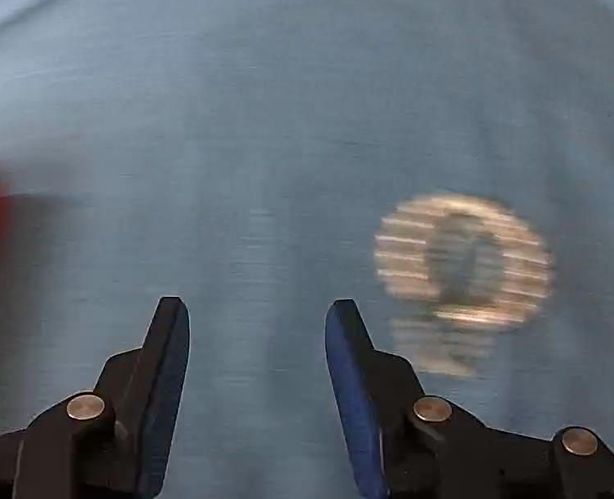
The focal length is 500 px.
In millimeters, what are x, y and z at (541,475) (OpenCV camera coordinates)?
(39, 38, 70)

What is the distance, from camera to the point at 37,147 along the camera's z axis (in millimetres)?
257

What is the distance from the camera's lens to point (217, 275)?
8.56 inches

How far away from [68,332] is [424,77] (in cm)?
22.4

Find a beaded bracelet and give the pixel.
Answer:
(463, 271)

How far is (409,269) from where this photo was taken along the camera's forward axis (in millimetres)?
213

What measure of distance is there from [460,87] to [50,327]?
0.24 m

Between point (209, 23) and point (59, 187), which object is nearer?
point (59, 187)

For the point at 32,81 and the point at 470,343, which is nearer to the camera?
the point at 470,343

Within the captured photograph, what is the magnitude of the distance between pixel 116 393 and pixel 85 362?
135 millimetres

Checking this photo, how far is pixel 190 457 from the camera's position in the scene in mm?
182

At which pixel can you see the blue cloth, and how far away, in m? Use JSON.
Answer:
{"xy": [263, 125], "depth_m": 0.252}

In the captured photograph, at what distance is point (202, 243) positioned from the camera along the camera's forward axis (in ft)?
0.74

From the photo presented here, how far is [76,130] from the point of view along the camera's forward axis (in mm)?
261

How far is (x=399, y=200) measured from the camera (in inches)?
8.94

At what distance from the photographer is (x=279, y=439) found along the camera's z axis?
184mm

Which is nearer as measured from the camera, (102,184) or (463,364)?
(463,364)

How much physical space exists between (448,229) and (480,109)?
0.07 m

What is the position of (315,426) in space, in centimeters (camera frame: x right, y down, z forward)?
(0.5, 6.8, 18.6)
